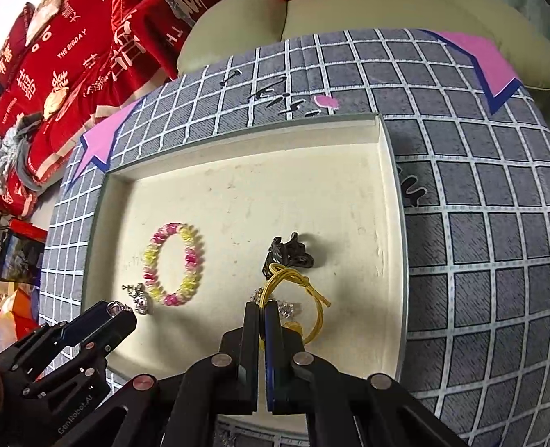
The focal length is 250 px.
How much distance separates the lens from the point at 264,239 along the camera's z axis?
18.8 cm

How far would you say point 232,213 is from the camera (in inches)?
8.04

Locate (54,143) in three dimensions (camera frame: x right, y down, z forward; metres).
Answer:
(-1.147, -0.465, 0.904)

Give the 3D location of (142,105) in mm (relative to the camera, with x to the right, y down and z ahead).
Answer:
(-205, -194, 331)

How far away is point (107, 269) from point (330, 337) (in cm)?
24.3

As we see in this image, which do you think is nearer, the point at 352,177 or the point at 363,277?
the point at 363,277

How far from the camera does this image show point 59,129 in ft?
2.78

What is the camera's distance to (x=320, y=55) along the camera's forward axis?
0.23 m

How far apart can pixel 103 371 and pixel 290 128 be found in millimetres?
211

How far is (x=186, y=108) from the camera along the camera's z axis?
27.9cm

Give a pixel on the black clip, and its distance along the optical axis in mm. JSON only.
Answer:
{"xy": [286, 251], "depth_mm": 159}

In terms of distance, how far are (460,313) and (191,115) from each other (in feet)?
1.06

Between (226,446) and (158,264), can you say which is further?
(158,264)

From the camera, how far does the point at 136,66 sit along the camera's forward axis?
0.59 metres

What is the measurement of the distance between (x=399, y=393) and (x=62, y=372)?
0.573 ft

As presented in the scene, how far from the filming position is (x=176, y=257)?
0.21 m

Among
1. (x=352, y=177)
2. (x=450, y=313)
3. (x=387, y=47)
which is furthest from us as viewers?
(x=387, y=47)

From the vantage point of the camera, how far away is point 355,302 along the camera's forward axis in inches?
6.09

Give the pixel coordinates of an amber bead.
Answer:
[292,327]
